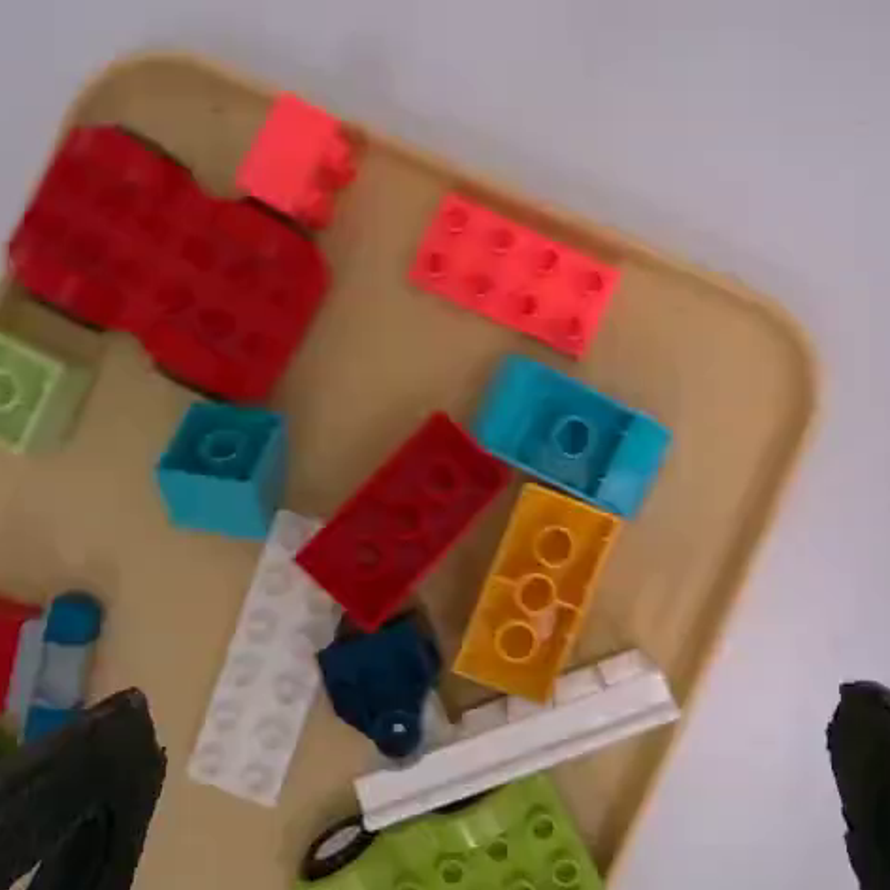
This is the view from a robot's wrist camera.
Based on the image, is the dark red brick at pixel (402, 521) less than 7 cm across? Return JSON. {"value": true}
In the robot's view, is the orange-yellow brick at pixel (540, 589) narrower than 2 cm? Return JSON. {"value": false}
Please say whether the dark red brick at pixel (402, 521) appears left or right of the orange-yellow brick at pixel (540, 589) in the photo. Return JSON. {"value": "left"}
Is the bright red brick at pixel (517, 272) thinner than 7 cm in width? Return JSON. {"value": true}
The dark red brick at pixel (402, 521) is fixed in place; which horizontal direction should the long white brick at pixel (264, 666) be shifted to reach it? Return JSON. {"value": "right"}
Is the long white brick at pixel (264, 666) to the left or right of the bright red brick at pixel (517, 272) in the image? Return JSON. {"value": "left"}
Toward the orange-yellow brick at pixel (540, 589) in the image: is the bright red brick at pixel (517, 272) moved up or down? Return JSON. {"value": "down"}
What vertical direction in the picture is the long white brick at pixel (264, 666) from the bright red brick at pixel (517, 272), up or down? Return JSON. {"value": "down"}
